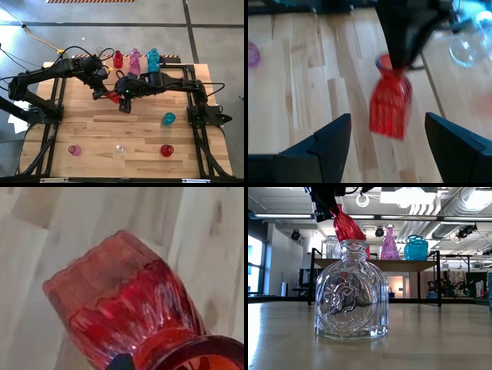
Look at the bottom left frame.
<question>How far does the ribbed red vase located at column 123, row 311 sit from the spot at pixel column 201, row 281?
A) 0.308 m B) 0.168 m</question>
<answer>A</answer>
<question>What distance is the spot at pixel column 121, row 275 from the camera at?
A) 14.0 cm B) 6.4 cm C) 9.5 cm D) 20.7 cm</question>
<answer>A</answer>
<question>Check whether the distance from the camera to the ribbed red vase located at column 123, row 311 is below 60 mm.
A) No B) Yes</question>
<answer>A</answer>
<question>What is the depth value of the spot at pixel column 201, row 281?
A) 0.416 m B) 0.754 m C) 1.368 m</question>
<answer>A</answer>
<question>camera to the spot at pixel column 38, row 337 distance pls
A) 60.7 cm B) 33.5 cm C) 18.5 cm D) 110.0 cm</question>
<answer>B</answer>
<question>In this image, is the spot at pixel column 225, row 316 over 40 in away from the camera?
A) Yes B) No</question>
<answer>B</answer>
